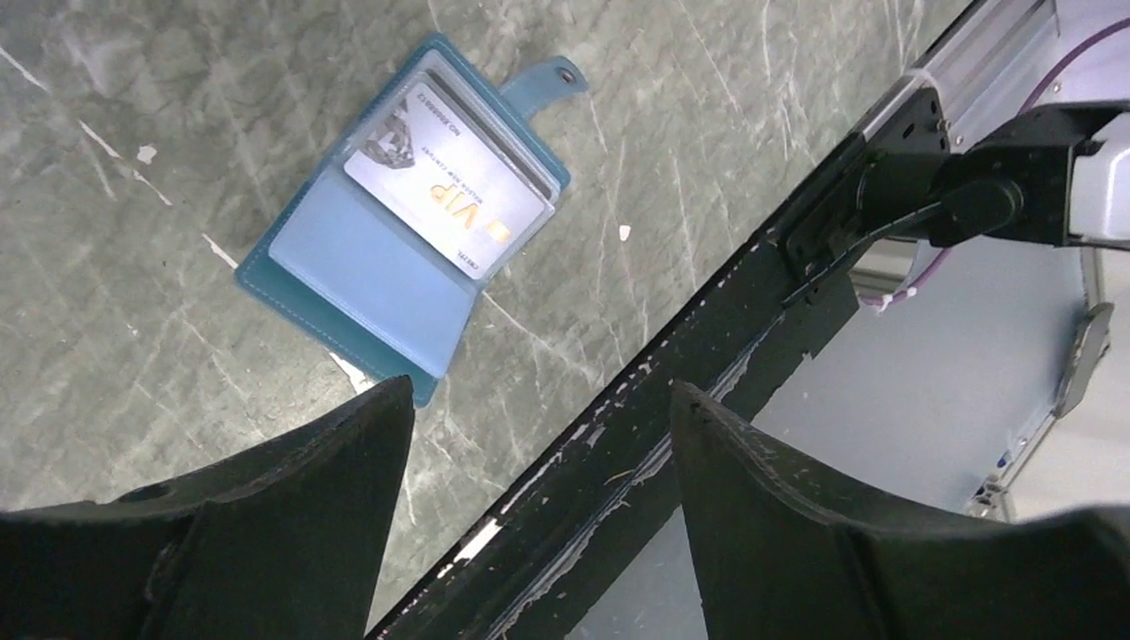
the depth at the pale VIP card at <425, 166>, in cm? Relative to the camera, the pale VIP card at <425, 166> sits at a depth of 27cm.
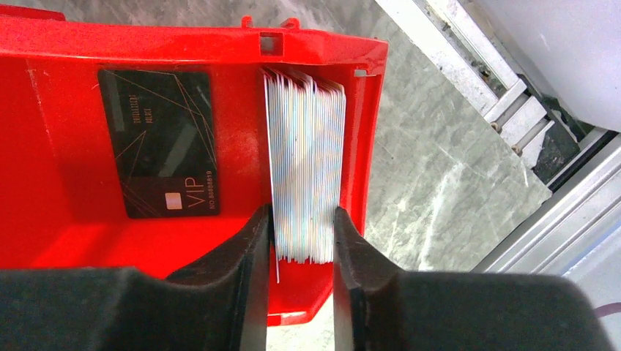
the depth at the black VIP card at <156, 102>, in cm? Relative to the camera, the black VIP card at <156, 102> sits at a depth of 16cm.
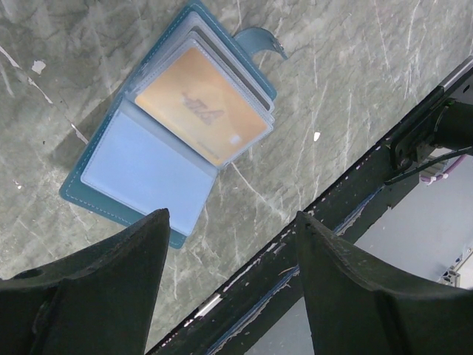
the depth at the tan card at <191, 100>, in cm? Relative to the camera, the tan card at <191, 100> sits at a depth of 22cm.
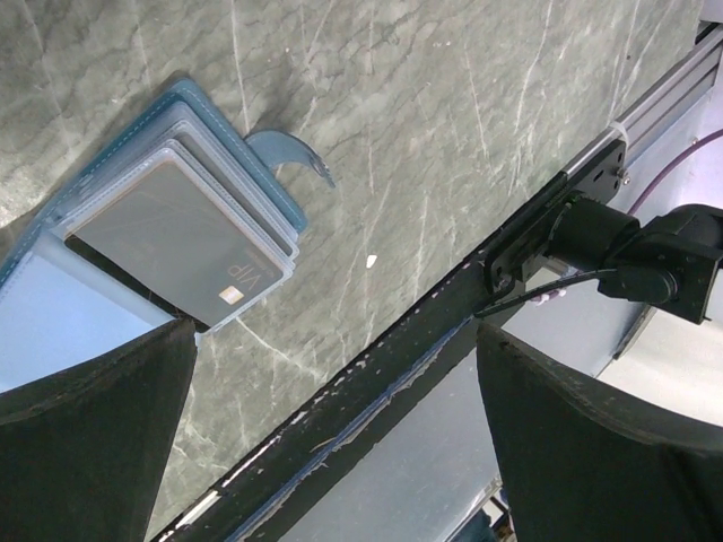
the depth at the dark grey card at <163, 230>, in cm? Relative to the camera, the dark grey card at <163, 230> sits at a depth of 20cm.
